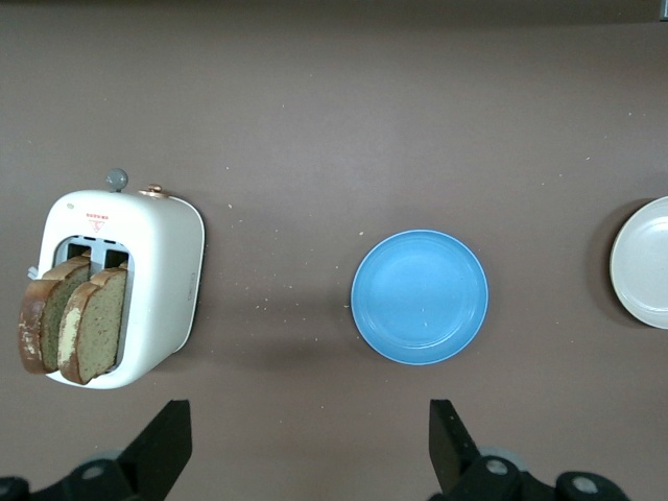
Horizontally, the gripper falls on this side of the slice in the photo: right
The position of the toaster seen at (149,230), relative to the slice seen at (47,294) in the camera's left/right, up/down and forward/back directions, is 6.7 cm to the right, 6.4 cm up and 6.2 cm forward.
